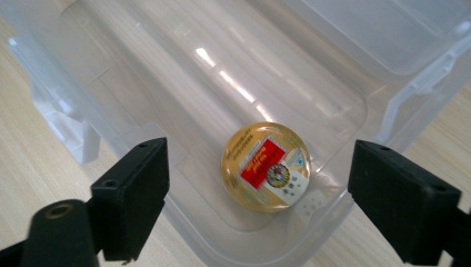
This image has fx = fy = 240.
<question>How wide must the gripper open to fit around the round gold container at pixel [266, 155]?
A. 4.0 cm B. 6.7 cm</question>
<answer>B</answer>
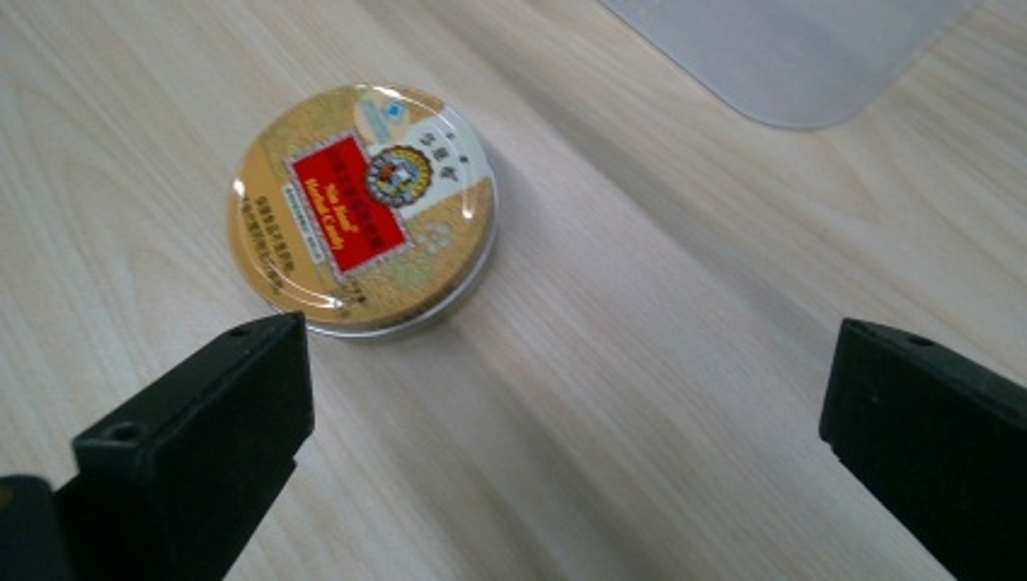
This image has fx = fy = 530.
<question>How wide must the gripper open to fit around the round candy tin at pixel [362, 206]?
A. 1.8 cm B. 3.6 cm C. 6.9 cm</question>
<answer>C</answer>
